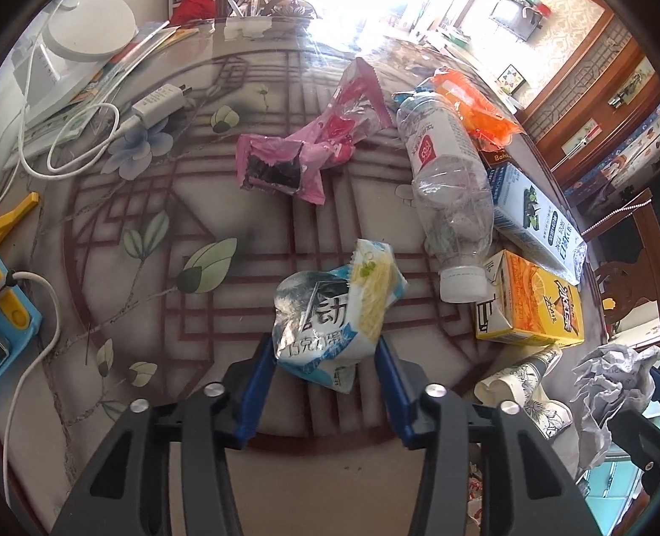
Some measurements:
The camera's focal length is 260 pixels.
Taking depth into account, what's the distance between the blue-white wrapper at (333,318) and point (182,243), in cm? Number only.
10
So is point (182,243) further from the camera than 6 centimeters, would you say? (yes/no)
Yes
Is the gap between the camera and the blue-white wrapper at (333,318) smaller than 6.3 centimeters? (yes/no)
No
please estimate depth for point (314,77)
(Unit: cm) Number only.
24
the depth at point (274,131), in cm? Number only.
19
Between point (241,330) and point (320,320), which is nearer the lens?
point (320,320)
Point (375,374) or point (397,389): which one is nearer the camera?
point (397,389)
